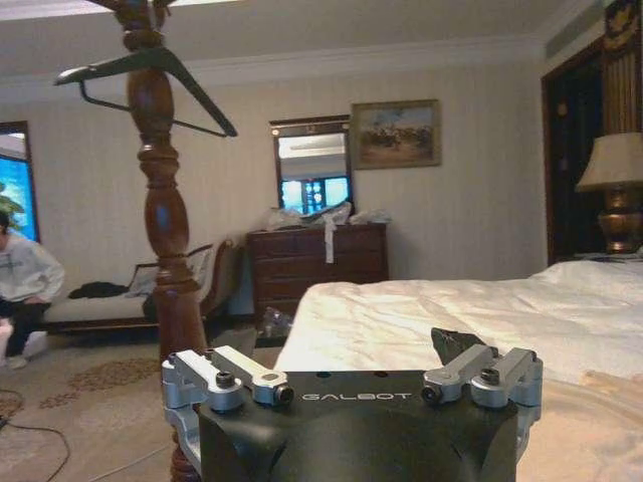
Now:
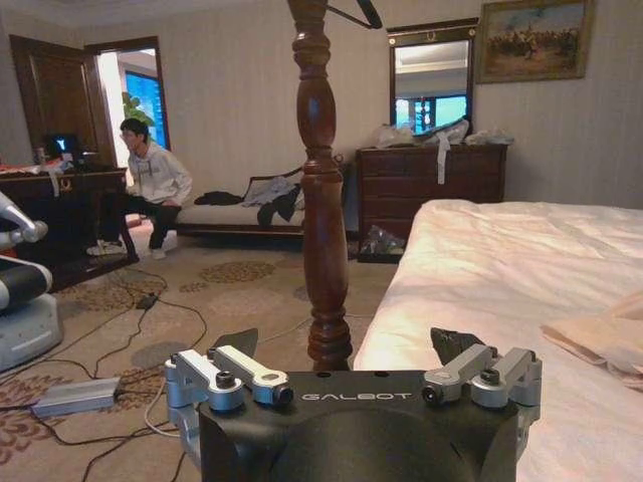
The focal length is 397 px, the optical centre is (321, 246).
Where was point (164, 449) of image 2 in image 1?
out of view
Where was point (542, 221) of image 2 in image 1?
[412, 301]
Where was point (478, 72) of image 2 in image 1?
[355, 160]
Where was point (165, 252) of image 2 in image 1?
[27, 358]
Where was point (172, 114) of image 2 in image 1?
[43, 202]
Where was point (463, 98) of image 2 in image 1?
[346, 181]
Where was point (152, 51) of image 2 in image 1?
[20, 135]
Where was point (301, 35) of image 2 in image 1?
[147, 146]
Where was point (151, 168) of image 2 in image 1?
[11, 262]
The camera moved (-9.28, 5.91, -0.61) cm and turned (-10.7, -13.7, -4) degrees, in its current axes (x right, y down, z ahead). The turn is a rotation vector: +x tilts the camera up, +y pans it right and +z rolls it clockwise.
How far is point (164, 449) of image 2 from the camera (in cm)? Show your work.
Same point in image 1: out of view, so can't triangulate
Depth: about 122.9 cm
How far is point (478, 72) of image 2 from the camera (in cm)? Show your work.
Same point in image 1: (355, 160)
Lens distortion: small
With the camera's turn undone = (355, 160) rotated by (10.7, 13.7, 4) degrees = (470, 77)
Shift in x = 470 - 478 = -8 px, too small to triangulate
Depth: about 336.2 cm
